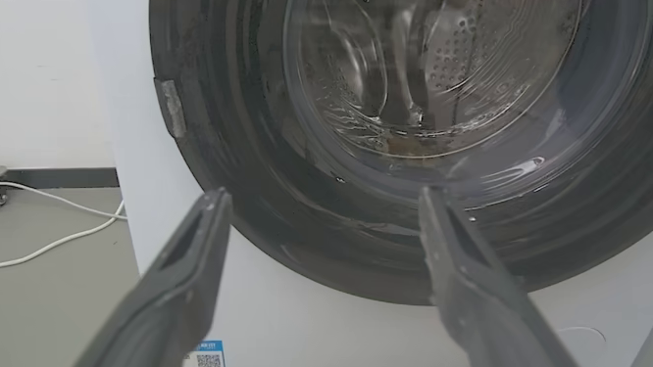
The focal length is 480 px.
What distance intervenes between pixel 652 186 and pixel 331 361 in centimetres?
40.9

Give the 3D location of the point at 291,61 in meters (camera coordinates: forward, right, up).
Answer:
(0.401, -0.029, 0.103)

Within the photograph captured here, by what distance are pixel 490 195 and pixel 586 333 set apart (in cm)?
28.3

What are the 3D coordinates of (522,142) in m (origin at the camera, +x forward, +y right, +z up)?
(0.464, 0.191, 0.040)

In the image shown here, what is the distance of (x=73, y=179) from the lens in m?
1.178

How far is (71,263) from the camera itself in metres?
0.937

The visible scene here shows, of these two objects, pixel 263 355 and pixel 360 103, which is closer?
pixel 360 103

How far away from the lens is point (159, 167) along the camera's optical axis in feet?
1.450

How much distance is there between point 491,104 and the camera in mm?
463

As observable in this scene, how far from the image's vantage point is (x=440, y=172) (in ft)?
1.584

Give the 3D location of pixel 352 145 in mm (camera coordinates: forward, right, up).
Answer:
(461, 25, 37)

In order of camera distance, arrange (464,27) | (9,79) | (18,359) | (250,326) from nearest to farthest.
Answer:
(464,27) < (250,326) < (18,359) < (9,79)

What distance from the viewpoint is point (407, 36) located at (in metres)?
0.426

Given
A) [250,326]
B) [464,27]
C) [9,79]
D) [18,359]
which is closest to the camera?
[464,27]

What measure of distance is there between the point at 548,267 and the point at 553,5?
0.810 feet

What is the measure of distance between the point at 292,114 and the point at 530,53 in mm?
227

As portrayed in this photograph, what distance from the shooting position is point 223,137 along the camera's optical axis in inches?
15.59

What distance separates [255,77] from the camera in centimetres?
38.8

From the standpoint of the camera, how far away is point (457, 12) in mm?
414

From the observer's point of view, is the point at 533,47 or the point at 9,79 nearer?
the point at 533,47

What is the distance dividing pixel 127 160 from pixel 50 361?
19.05 inches

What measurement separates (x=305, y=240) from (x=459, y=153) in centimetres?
17.7

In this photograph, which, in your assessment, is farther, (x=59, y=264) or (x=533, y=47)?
(x=59, y=264)
